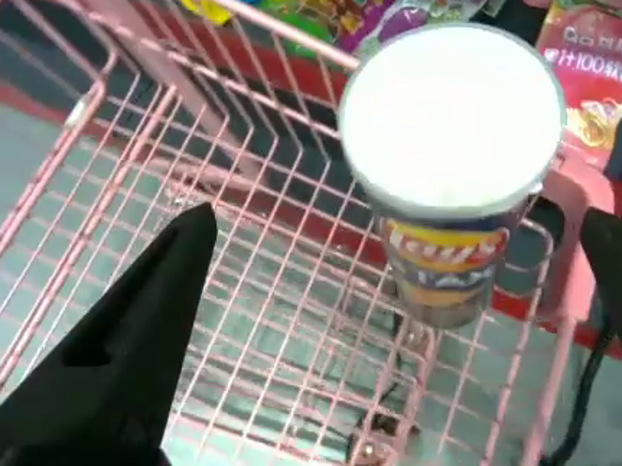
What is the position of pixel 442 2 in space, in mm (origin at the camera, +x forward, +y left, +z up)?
(474, -135, 236)

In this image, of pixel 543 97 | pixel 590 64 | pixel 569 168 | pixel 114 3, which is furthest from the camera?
pixel 590 64

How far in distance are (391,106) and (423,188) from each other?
0.030 metres

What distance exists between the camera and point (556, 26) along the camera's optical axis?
1.479ft

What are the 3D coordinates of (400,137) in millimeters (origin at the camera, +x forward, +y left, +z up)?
(147, -28, 30)

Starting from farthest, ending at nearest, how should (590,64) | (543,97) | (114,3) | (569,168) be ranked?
(590,64)
(114,3)
(569,168)
(543,97)

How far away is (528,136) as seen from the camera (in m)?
0.138

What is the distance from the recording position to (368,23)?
0.490 m

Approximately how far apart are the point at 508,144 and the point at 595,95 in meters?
0.384

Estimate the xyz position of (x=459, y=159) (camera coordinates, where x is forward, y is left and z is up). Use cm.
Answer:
(14.1, -4.6, 2.2)

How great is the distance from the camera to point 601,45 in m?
0.437

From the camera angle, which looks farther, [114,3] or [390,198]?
[114,3]

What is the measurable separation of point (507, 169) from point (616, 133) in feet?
1.337

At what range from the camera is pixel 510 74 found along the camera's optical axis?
0.145 metres

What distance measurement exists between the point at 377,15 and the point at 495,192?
41.5cm

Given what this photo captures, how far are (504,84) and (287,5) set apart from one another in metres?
0.408

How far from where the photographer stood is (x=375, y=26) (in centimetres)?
48.7

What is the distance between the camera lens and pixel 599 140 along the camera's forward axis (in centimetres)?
43.7

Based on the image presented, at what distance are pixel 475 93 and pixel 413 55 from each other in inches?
0.98

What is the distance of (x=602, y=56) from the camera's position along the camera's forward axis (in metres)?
0.436

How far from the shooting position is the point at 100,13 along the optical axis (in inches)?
14.34

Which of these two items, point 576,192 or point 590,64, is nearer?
point 576,192

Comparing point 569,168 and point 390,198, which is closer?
point 390,198
